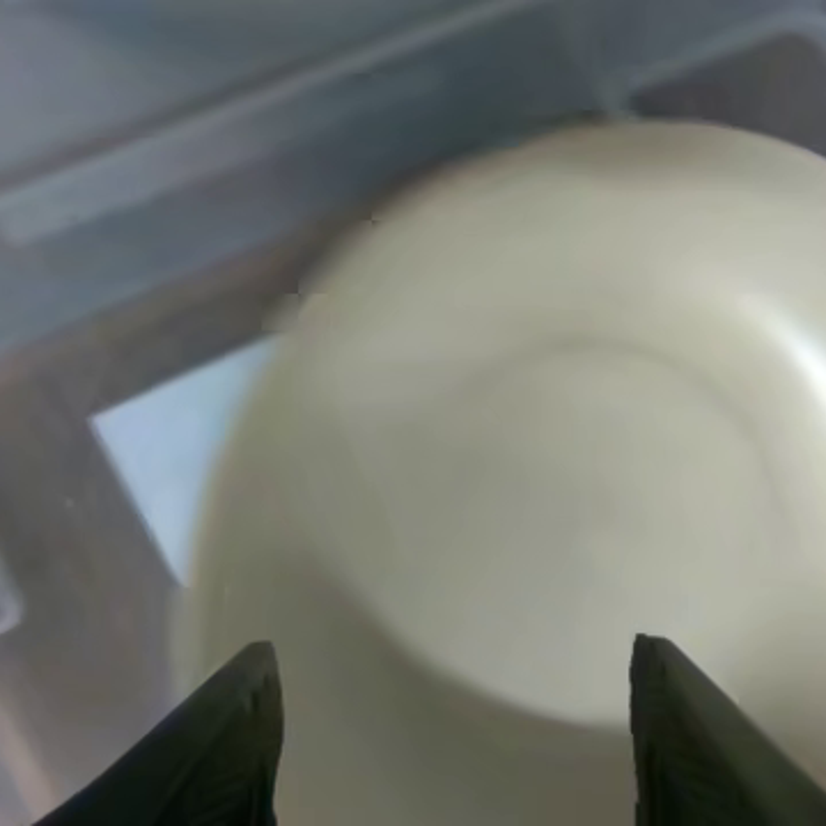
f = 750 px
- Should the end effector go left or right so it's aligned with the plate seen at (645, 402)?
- Right
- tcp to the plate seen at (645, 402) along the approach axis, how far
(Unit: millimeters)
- ~129 mm
